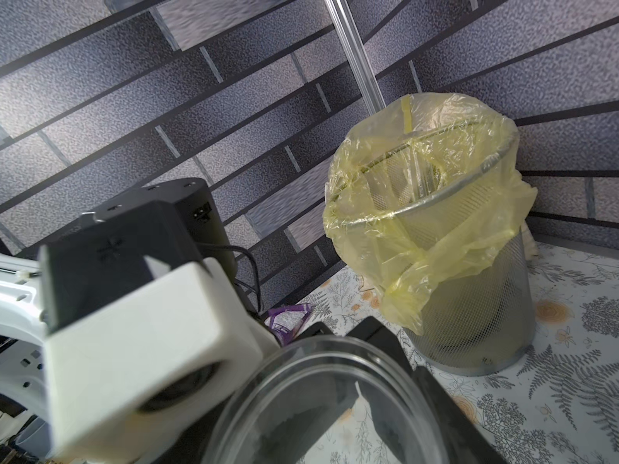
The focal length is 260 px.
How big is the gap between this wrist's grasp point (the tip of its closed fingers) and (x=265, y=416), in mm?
26

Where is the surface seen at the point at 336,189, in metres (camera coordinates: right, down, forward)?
(0.043, -0.061, 0.402)

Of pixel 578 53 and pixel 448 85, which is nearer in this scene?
pixel 578 53

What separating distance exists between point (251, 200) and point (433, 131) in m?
0.46

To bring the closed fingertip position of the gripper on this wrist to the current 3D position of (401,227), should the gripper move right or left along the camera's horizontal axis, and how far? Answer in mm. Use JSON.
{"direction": "right", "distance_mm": 82}

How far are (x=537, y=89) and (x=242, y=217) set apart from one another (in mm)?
635

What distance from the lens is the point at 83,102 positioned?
55.1 centimetres

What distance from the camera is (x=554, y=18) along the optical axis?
327 millimetres

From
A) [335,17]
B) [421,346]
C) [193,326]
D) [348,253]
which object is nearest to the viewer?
[193,326]

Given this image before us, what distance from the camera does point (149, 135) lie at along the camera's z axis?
594 mm

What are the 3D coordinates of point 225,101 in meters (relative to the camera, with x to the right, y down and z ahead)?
(-0.193, -0.284, 0.624)

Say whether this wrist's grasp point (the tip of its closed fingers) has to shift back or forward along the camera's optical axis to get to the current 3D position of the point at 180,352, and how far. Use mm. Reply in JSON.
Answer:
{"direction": "back", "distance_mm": 43}

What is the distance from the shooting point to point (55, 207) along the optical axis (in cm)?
57.5

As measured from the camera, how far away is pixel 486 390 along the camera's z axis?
32.4 centimetres

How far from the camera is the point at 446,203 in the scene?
0.23 metres

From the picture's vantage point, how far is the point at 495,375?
1.086 ft

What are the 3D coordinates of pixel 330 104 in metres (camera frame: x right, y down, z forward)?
(0.059, -0.319, 0.698)

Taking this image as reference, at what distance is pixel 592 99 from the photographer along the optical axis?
333 millimetres

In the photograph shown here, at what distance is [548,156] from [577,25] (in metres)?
0.18

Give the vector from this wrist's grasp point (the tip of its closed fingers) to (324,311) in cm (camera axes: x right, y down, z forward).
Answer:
(3.2, 13.3, 54.8)

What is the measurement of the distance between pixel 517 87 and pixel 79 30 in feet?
2.62

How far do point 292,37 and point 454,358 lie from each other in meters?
0.71

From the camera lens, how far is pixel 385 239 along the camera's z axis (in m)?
0.25

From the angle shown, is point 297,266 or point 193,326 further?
point 297,266

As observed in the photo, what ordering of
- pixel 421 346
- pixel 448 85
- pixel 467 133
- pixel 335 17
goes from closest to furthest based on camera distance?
pixel 467 133 < pixel 421 346 < pixel 448 85 < pixel 335 17

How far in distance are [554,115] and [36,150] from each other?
0.93m

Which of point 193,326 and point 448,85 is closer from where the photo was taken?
point 193,326
